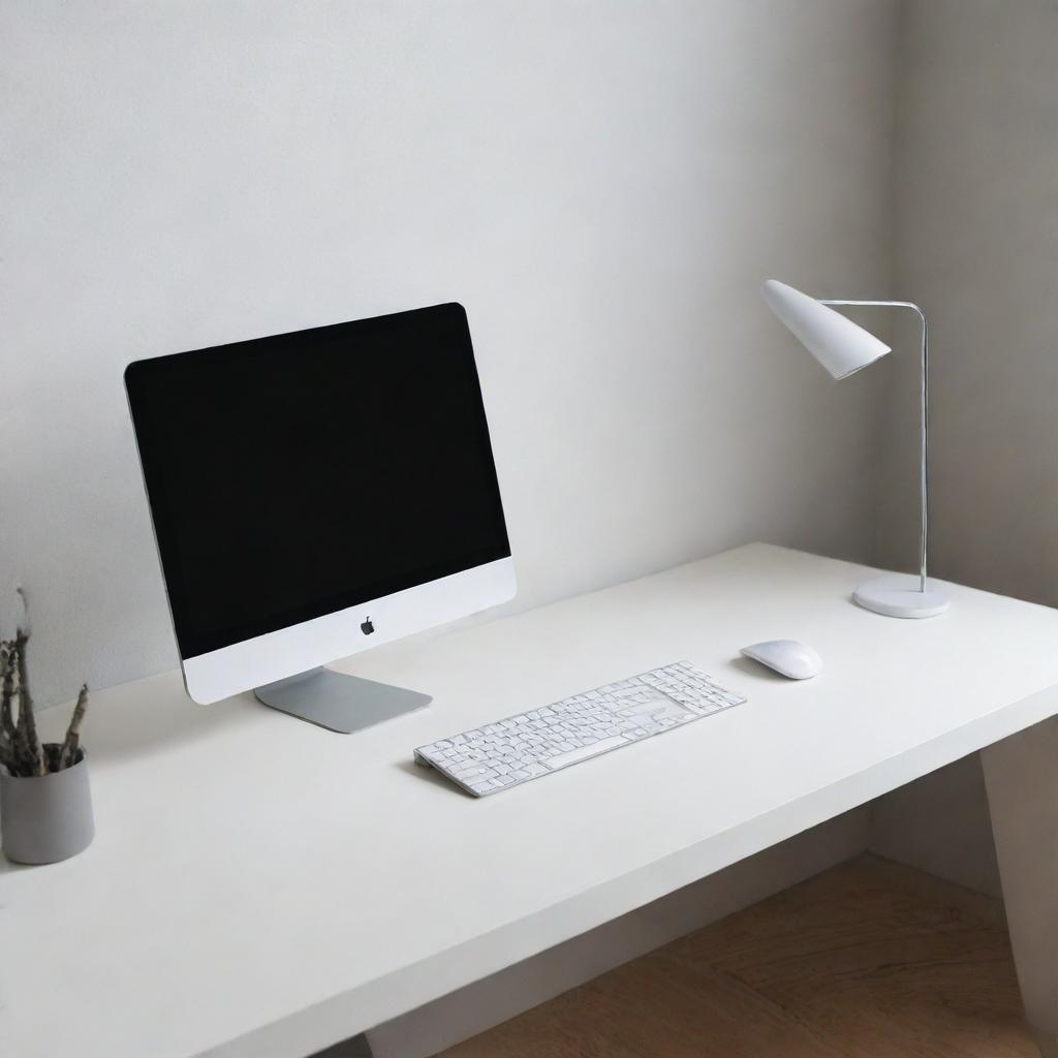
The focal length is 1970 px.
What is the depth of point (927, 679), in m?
2.294
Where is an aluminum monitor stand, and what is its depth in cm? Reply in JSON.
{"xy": [339, 701], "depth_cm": 230.7}
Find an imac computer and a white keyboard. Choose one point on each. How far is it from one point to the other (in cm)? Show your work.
Imac computer: pixel (318, 503), depth ~ 222.7 cm
White keyboard: pixel (577, 728), depth ~ 218.4 cm
Difference in the image plane ~ 38.3 cm
Depth difference = 222.7 - 218.4 = 4.3 cm
Total distance = sqrt(difference in the image plane**2 + depth difference**2) = sqrt(38.3**2 + 4.3**2) = 38.5 cm
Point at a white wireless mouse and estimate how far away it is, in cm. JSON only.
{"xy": [786, 657], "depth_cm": 232.8}
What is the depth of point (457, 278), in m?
2.552
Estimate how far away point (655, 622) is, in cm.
256.4
